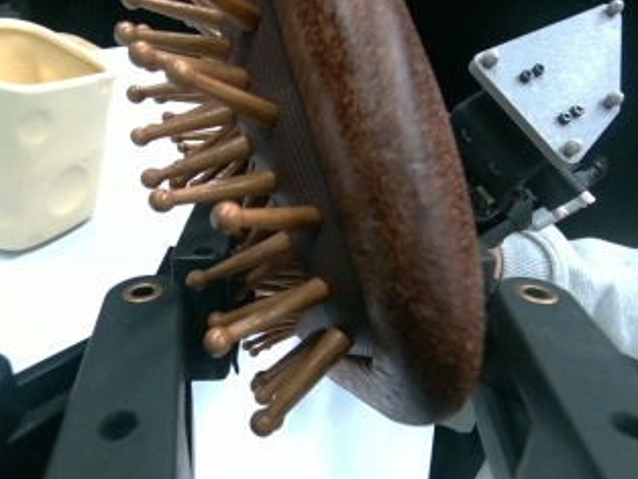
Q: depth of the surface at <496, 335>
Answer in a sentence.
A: The camera depth at the surface at <496, 335> is 3.2 inches.
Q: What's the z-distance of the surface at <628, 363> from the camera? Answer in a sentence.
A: The camera depth at the surface at <628, 363> is 2.6 inches.
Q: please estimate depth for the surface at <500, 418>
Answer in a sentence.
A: The camera depth at the surface at <500, 418> is 3.1 inches.
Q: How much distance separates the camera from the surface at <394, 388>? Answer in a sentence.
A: From where the picture was taken, the surface at <394, 388> is about 2.7 inches away.
